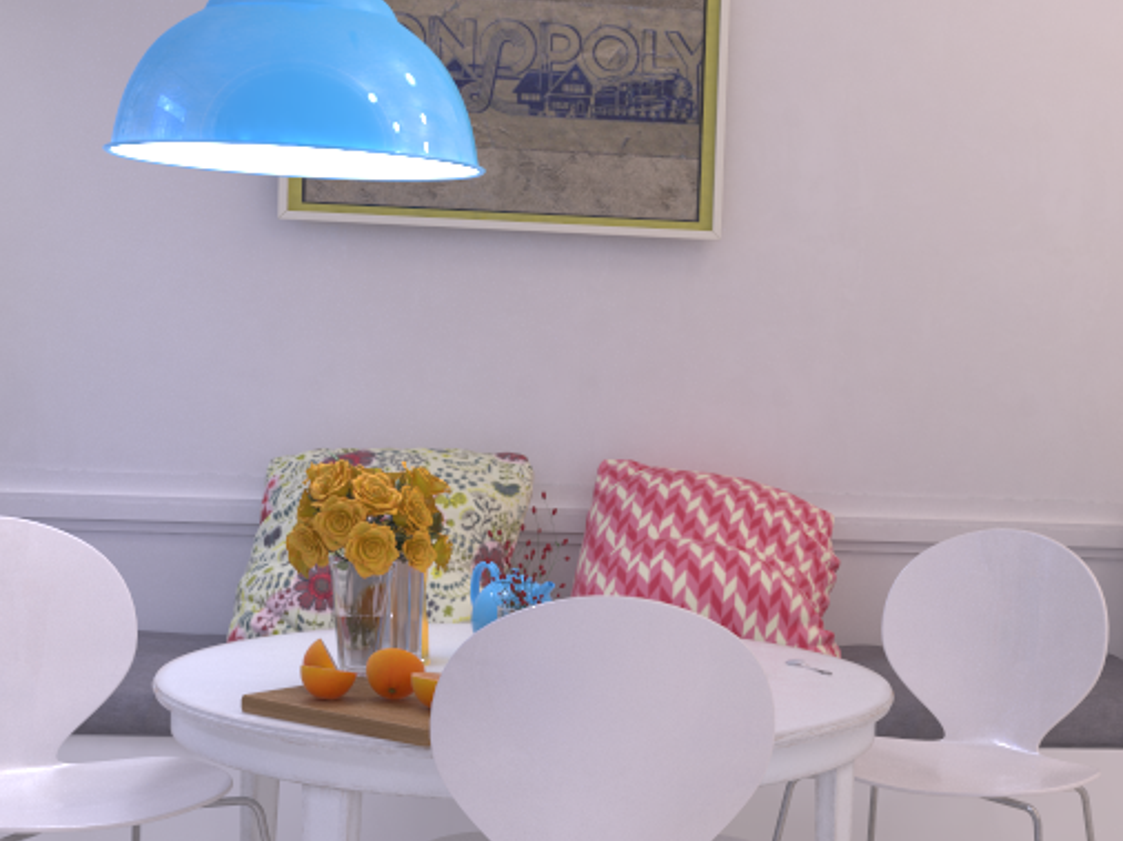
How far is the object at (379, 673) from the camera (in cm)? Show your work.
Endpoints: (300, 668), (433, 681)
True size: about 18.3 cm
Size in the image = sqrt((433 - 300)^2 + (681 - 668)^2) = 134 px
Focal length: about 1970 px
Distance = focal length * true size / size in the image = 1970 * 18.3 / 134 = 269.0 cm
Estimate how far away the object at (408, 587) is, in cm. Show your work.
Endpoints: (421, 529), (416, 655)
True size: about 20.2 cm
Size in the image = sqrt((421 - 416)^2 + (655 - 529)^2) = 126 px
Distance = focal length * true size / size in the image = 1970 * 20.2 / 126 = 315.8 cm
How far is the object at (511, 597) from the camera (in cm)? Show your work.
Endpoints: (469, 595), (554, 594)
True size: about 14.1 cm
Size in the image = sqrt((554 - 469)^2 + (595 - 594)^2) = 85 px
Distance = focal length * true size / size in the image = 1970 * 14.1 / 85 = 326.8 cm
